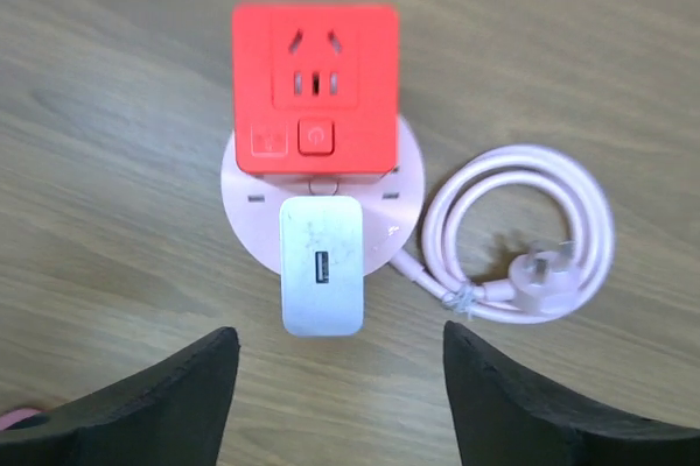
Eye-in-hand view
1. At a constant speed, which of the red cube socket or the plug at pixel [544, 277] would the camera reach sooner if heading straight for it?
the red cube socket
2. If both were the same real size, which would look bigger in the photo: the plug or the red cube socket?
the red cube socket
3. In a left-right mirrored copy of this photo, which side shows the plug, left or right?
left
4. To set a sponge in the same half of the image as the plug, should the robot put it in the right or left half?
right
